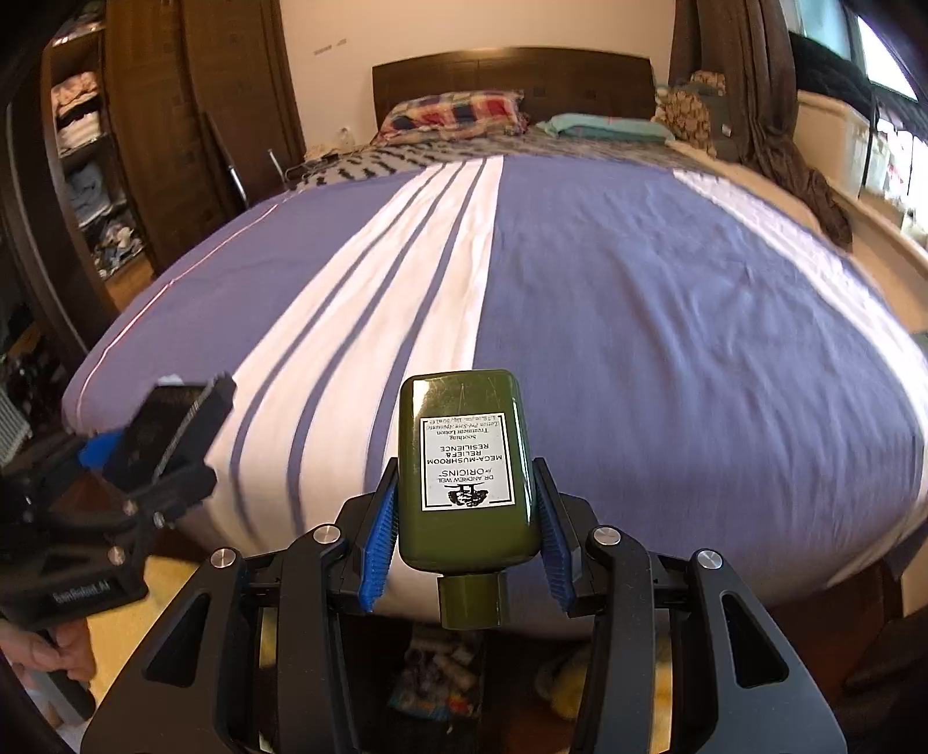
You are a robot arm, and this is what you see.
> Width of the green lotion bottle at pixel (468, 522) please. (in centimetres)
It measures about 4 cm.
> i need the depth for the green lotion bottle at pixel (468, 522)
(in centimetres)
Roughly 9 cm.
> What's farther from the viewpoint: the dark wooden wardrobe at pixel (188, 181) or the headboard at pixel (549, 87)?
The headboard sits farther back.
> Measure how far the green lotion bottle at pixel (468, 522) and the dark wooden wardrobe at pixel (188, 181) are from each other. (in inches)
70 in
